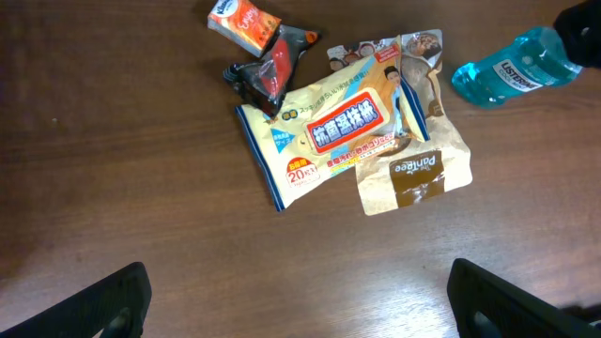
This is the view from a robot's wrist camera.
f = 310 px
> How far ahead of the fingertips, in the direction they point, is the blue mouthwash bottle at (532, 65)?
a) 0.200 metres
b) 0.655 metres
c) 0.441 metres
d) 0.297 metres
d)
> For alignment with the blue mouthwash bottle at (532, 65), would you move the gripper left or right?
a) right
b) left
a)
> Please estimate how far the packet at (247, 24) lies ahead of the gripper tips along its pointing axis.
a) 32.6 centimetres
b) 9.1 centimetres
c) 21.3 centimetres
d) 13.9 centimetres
a)
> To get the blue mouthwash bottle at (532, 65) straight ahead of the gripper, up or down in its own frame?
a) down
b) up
b)
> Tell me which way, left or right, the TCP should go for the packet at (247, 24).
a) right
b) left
b)
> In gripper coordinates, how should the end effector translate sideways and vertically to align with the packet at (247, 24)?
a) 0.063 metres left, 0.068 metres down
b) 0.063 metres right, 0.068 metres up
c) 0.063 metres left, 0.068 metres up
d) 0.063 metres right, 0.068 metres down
c)
